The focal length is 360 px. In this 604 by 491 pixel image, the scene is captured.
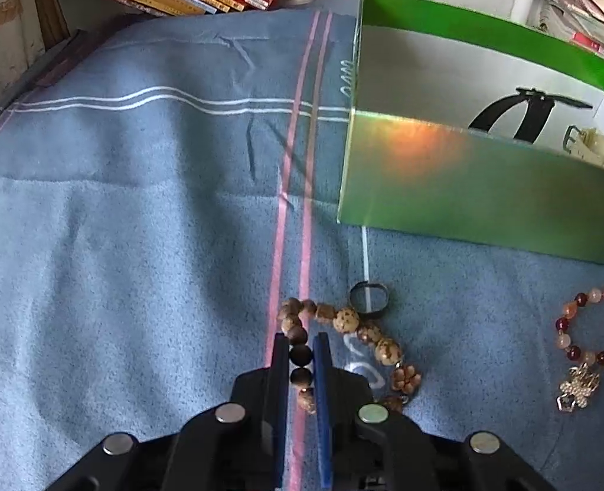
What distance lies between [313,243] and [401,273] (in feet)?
0.159

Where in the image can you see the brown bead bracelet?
[344,326]

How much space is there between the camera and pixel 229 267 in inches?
7.11

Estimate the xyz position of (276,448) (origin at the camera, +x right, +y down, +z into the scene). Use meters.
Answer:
(-0.006, 0.045, 0.071)

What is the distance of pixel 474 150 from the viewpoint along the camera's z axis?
138mm

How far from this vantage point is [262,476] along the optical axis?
64 mm

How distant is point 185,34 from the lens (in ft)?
1.151

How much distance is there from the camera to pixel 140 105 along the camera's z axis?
0.264 metres

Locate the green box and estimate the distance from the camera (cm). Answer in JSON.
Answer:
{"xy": [503, 195], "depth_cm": 15.4}

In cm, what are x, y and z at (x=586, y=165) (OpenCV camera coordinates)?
(13.0, -3.7, 12.6)

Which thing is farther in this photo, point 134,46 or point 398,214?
point 134,46

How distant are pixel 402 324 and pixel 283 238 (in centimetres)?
7.6

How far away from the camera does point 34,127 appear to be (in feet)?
0.876

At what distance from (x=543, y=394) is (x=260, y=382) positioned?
0.471 feet

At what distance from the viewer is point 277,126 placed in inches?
9.67

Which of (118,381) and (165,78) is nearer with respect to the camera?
(118,381)

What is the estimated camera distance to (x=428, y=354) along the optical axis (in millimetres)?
154

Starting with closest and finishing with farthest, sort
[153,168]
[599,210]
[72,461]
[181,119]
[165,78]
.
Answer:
[72,461]
[599,210]
[153,168]
[181,119]
[165,78]

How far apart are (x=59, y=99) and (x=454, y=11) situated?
38.8 cm
